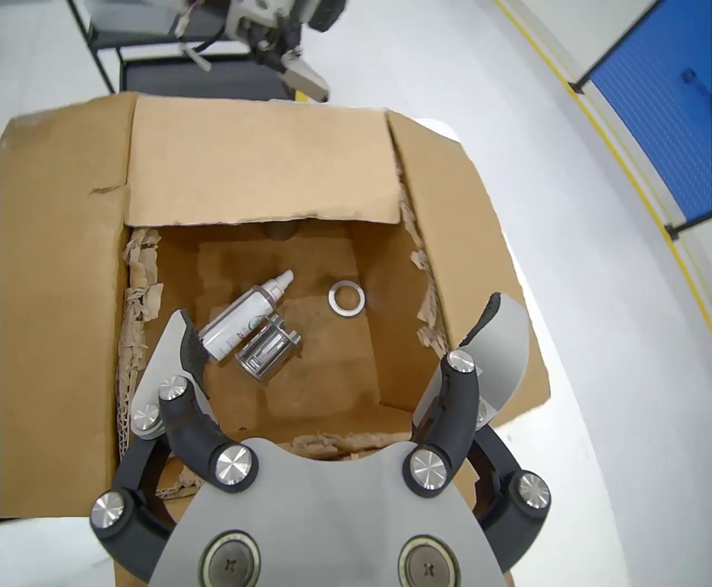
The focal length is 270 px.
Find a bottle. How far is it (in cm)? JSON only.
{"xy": [245, 318], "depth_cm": 29.7}
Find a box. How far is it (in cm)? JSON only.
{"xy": [266, 165], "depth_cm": 22.4}
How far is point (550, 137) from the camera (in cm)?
171.5
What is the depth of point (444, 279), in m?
0.218
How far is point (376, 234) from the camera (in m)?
0.306
